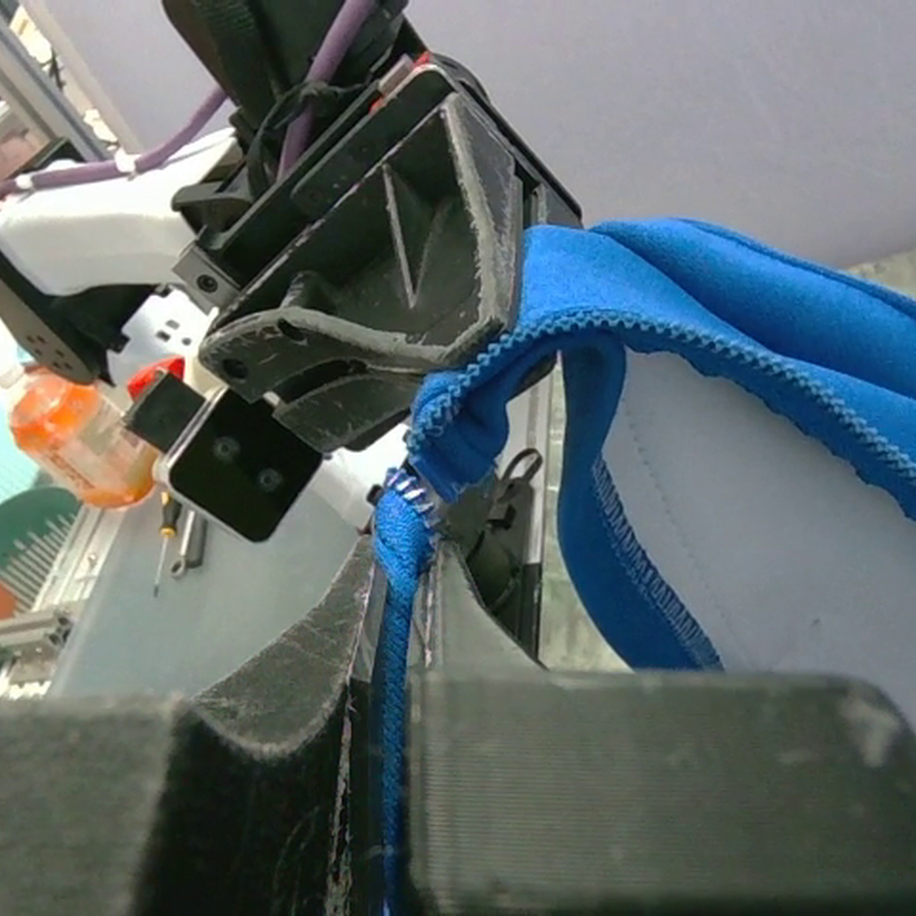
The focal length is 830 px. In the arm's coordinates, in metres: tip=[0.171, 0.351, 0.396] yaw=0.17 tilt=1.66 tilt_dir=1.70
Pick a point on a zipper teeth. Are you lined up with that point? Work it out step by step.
Zipper teeth: pixel (441, 409)
Going straight down, the gripper lands: below the image
Gap right in the image ~ 0.016 m
Gap up in the image ~ 0.009 m
Image right, in the arm's axes = (cos(yaw), sin(yaw)) = (cos(0.17), sin(0.17)) = (0.986, 0.169)
Image up, in the arm's axes = (-sin(yaw), cos(yaw)) = (-0.169, 0.986)
Move = gap right * image right + gap up * image up = 0.016 * (0.986, 0.169) + 0.009 * (-0.169, 0.986) = (0.014, 0.012) m
Goal = tip + move = (0.171, 0.351) + (0.014, 0.012) = (0.185, 0.363) m
Distance to move = sqrt(0.014**2 + 0.012**2) = 0.018 m
Lined up (within 0.02 m)? 0.018 < 0.02, so yes
